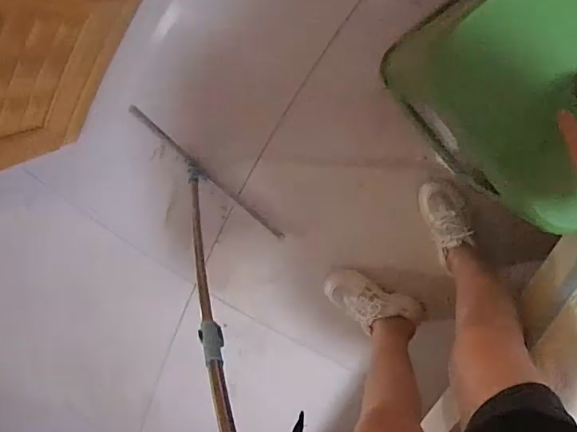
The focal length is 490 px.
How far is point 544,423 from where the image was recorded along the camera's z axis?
1.470ft

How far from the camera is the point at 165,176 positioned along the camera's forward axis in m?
1.119

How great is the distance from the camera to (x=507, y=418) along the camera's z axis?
0.468 meters

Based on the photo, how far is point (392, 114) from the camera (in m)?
0.991

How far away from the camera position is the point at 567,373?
577mm

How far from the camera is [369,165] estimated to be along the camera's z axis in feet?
3.349
